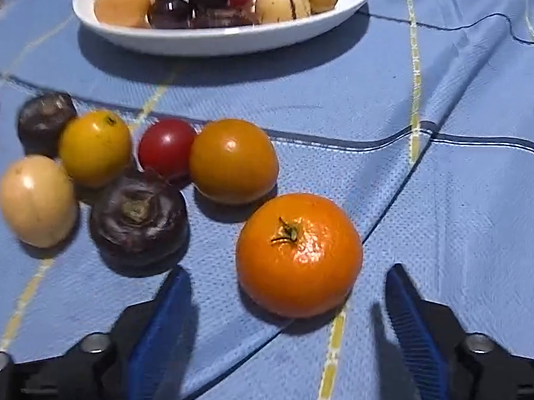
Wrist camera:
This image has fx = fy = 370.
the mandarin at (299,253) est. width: 0.04 m
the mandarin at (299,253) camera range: 0.11 m
